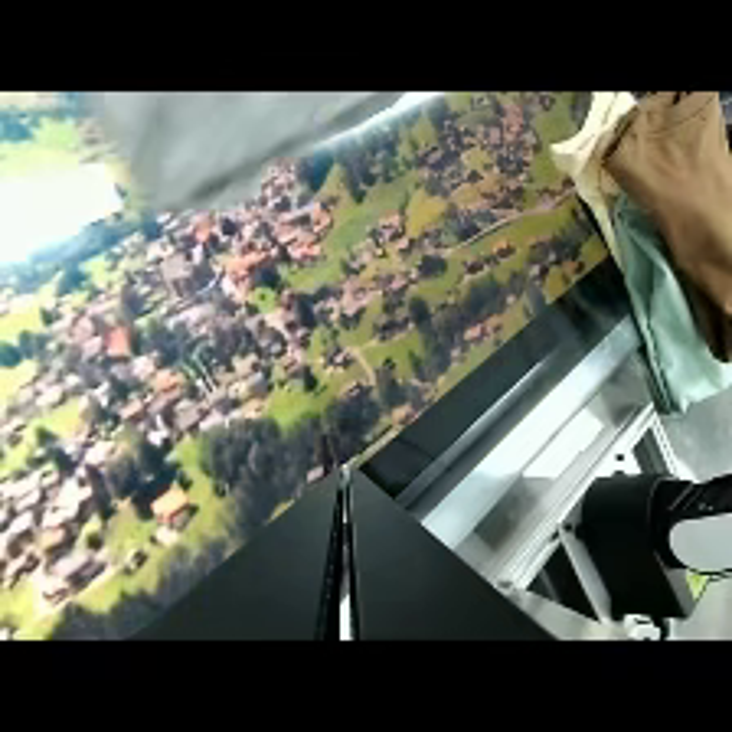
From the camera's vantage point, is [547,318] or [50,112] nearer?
[50,112]

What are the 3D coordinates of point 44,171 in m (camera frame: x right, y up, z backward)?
(-0.198, 0.138, -0.521)

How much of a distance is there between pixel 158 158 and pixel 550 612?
46.2 cm

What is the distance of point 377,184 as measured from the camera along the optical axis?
713mm

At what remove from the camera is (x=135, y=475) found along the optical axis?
1.754 ft

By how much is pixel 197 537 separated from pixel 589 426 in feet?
1.573

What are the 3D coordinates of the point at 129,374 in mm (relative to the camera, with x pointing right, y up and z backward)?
(-147, 3, -543)

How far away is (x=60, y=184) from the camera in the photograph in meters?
0.527

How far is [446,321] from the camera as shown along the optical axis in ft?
2.427

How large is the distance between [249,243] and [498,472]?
0.312 metres

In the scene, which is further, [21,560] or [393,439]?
[393,439]

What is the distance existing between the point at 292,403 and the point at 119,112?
0.250 metres

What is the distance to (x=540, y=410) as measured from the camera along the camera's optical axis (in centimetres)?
78.5

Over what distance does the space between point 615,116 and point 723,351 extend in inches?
11.84

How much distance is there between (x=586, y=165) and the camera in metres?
0.842

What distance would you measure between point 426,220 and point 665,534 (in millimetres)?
362

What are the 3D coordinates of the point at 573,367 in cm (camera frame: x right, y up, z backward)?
(24.7, 1.2, -83.5)

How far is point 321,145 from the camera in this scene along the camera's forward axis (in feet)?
2.232

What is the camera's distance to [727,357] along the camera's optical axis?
2.977 feet

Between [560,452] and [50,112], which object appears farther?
[560,452]

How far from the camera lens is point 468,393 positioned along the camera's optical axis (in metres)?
0.744
